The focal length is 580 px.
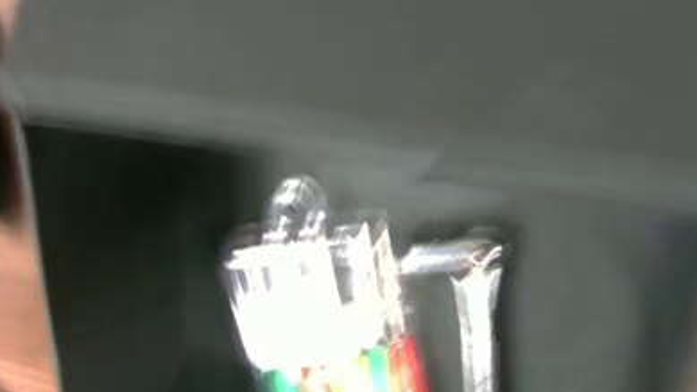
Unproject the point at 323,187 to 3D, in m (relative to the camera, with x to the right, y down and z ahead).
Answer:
(-0.010, -0.003, 0.241)

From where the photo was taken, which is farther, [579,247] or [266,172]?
[266,172]

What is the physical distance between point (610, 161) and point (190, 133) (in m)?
0.109

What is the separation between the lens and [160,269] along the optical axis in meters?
0.253

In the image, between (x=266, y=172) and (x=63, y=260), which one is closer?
(x=63, y=260)

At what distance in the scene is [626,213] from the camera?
8.11 inches

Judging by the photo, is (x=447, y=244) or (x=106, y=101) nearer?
(x=106, y=101)

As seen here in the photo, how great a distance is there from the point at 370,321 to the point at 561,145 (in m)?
0.139

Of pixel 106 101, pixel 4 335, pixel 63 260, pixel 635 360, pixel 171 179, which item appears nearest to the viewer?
pixel 106 101

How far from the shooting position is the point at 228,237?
263 millimetres

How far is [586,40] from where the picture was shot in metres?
0.138

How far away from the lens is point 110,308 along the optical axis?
0.225m

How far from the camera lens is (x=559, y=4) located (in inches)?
5.54

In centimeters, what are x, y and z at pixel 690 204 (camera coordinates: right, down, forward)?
(7.9, 0.2, 12.7)

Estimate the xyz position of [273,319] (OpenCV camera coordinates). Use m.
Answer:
(-0.032, 0.054, 0.257)

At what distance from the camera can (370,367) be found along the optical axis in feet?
0.831

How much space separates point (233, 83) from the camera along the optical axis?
16.0cm

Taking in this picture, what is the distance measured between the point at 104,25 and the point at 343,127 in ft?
0.248

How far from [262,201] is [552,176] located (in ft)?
0.475

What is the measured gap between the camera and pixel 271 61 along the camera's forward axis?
0.158 meters

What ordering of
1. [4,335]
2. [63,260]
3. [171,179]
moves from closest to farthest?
[63,260] < [171,179] < [4,335]

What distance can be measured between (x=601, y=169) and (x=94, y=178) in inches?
6.44

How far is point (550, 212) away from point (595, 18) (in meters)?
0.093
